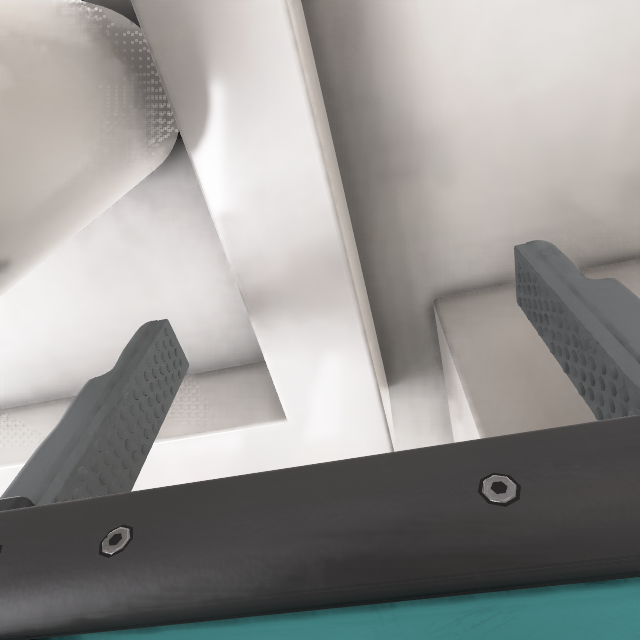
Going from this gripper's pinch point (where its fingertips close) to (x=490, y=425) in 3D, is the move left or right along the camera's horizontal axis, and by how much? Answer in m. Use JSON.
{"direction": "right", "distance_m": 0.048}

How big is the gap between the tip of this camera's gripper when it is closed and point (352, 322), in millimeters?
17

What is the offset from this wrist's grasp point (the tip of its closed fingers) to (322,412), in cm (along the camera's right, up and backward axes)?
(-0.5, -4.0, -3.7)

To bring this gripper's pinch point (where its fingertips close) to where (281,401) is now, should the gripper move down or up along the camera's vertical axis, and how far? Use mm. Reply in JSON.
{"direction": "down", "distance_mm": 36}

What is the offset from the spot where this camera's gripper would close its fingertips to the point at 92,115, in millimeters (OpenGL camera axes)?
(-58, 44, 44)

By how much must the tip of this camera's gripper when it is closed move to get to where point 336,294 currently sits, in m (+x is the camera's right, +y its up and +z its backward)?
(0.000, 0.006, -0.010)

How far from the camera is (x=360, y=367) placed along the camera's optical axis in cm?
17.7

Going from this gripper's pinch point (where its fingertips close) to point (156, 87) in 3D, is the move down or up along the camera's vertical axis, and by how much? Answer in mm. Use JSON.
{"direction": "up", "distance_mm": 72}

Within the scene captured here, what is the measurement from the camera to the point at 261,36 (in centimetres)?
12.5

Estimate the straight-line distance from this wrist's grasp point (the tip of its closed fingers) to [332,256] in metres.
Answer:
0.018

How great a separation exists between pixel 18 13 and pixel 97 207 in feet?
0.142

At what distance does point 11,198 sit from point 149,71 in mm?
90

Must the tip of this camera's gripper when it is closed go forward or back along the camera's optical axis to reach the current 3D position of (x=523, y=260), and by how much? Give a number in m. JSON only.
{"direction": "back", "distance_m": 0.021}

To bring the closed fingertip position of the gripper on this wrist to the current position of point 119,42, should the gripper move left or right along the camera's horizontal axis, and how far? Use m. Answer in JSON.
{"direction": "left", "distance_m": 0.064}

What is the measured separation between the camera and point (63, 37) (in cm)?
10.7

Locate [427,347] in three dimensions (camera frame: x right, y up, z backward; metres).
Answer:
(0.055, -0.014, -0.242)

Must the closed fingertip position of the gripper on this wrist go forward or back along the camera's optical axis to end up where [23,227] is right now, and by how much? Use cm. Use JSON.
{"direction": "back", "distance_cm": 6.6}

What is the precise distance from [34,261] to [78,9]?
0.077m

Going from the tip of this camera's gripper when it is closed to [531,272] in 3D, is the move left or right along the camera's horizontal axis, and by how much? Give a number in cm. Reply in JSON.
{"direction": "right", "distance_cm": 5.1}

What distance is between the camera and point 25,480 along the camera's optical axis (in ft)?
0.327
